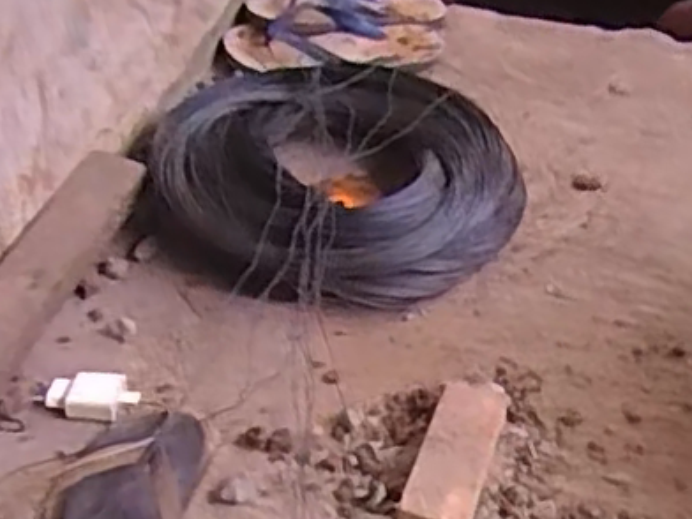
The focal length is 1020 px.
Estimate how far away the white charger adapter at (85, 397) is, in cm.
85.9
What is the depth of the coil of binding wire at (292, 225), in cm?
103.8
